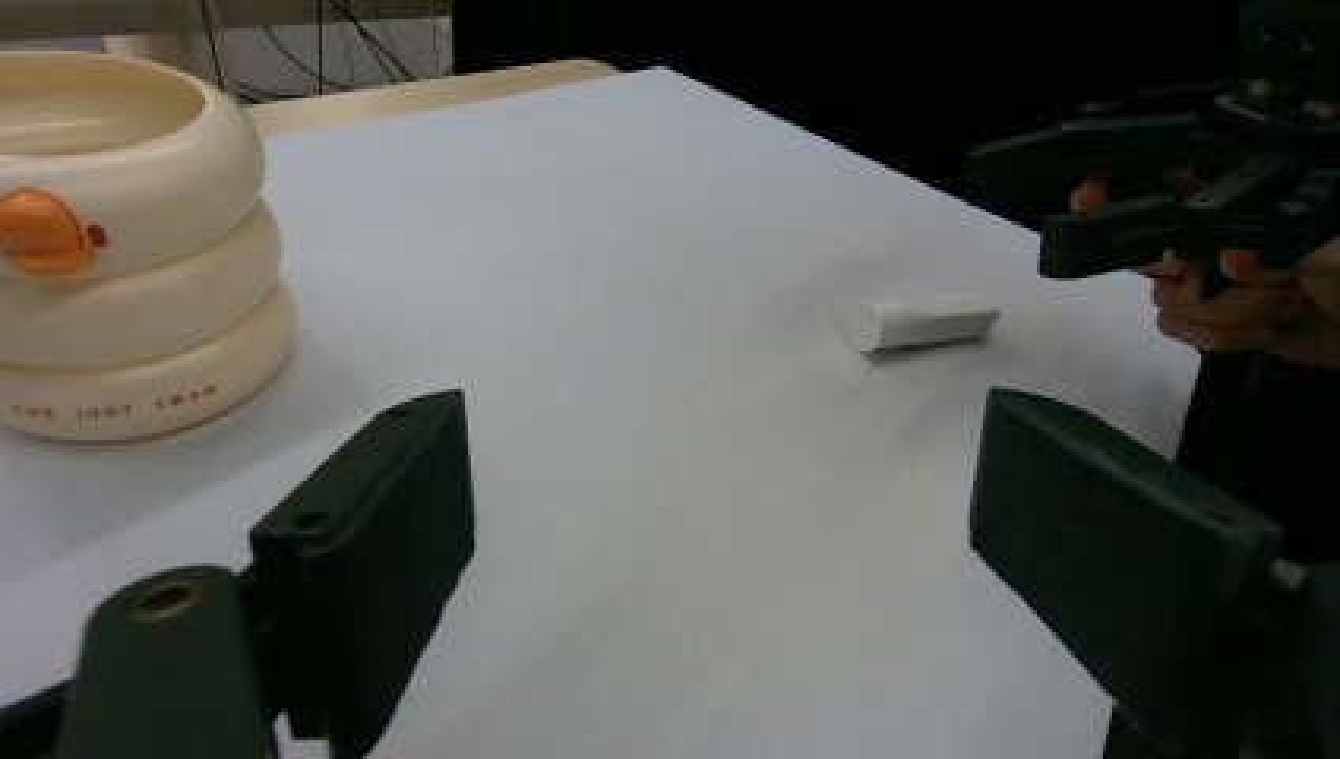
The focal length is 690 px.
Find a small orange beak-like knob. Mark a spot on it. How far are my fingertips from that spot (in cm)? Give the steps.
Where the fingertips would meet: at (728, 425), depth ≈ 11.4 cm
Small orange beak-like knob: at (42, 245), depth ≈ 17.6 cm
Ahead = object depth − fingertip depth = 17.6 − 11.4 = 6.2 cm
Right of the fingertips ≈ -17.2 cm
Down from the fingertips ≈ -4.2 cm
Distance = √(ahead² + right² + down²) = √(6.2² + (-17.2)² + (-4.2)²) = 18.8 cm
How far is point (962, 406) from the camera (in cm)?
34.7
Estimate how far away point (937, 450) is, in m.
0.316
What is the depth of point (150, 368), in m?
0.218
